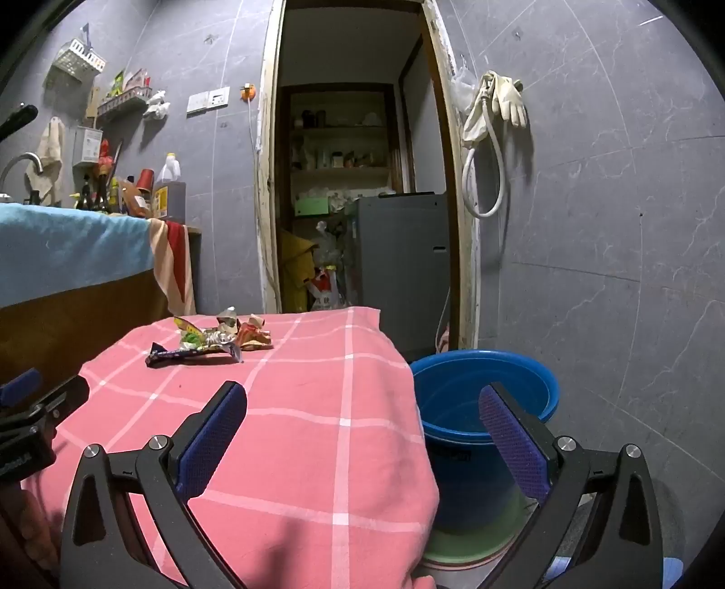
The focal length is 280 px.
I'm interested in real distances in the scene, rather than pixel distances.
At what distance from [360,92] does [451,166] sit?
1.63 meters

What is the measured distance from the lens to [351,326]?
424 mm

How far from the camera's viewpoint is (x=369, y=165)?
6.728 feet

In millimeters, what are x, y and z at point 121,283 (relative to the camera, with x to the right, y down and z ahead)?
(-473, -36, 402)

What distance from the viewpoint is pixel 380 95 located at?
1.92 meters

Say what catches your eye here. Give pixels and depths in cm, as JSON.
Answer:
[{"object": "blue bucket", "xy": [451, 391], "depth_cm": 52.0}, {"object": "cloth", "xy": [289, 435], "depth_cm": 20.5}]

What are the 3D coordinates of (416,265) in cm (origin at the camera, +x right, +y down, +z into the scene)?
(26.9, -17.6, 130.9)

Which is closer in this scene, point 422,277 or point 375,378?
point 375,378

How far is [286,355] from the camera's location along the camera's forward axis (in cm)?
34.8

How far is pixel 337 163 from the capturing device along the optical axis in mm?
2028

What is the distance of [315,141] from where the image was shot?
1.97 metres

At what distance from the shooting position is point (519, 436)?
72 millimetres

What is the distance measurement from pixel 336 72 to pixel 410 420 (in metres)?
2.50

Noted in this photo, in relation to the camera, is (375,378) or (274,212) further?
(274,212)

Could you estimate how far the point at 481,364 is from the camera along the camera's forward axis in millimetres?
499

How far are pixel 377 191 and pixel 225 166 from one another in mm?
1520

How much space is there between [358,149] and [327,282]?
3.731ft

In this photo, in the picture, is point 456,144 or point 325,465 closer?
point 325,465
